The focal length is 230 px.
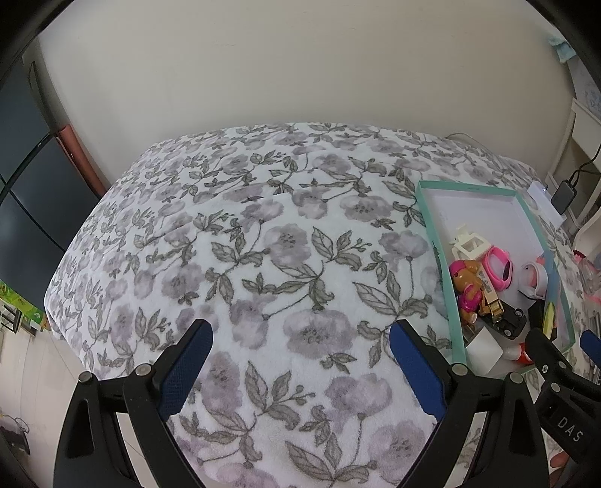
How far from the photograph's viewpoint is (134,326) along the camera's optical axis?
0.899 feet

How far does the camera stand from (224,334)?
0.834ft

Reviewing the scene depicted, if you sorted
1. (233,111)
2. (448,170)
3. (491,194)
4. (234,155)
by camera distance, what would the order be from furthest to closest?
(233,111) > (234,155) > (448,170) > (491,194)

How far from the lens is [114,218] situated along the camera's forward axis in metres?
0.450

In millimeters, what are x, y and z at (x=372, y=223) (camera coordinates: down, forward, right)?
(-49, 314, 104)

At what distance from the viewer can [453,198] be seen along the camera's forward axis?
0.315 metres

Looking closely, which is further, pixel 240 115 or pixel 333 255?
pixel 240 115

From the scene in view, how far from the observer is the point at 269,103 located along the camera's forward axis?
0.525m

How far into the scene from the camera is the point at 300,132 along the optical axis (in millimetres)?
492

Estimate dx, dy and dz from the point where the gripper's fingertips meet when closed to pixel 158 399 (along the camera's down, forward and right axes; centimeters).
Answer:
(1.5, -7.2, -4.9)

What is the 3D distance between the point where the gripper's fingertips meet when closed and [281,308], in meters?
0.138

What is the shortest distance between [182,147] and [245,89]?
25.9 centimetres

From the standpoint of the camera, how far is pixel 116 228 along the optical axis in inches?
16.62

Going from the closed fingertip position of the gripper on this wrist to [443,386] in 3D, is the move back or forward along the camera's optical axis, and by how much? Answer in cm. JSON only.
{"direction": "back", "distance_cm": 7.0}

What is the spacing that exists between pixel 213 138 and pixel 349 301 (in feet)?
1.920

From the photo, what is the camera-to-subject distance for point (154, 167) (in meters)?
0.550

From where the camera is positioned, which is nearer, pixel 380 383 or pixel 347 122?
pixel 380 383

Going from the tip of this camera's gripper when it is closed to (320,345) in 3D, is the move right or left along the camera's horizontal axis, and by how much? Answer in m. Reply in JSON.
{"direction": "right", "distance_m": 0.023}

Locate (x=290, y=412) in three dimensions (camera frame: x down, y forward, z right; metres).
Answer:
(0.157, 0.197, -0.009)

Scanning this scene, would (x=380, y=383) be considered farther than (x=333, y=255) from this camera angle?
No

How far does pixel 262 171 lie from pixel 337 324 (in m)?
0.320

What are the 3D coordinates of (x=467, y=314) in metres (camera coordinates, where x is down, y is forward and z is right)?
(0.061, 0.195, 0.181)

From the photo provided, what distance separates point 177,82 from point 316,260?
73.4 centimetres

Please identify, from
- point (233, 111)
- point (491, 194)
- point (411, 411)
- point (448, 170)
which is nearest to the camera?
point (411, 411)

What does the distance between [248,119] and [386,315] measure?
633mm

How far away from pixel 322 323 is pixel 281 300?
0.185 feet

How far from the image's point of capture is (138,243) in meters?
0.373
